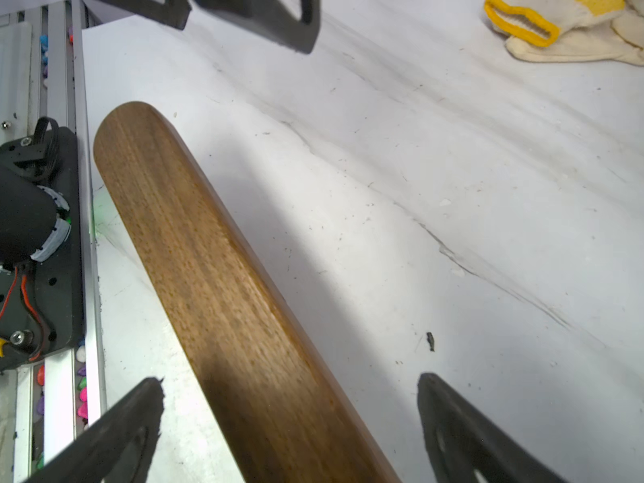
Fingertips to the bar @ <222, 293>, what's the distance? Tell me briefly.
=> The distance separating the bar @ <222, 293> from the fingertips is 4.8 centimetres.
